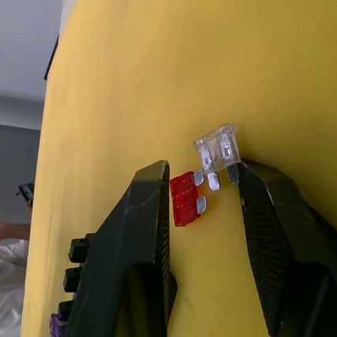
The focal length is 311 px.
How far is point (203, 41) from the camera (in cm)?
13.0
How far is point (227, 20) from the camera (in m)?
0.117
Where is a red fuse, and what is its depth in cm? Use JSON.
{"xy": [182, 199], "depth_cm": 11.2}
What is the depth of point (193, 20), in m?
0.141
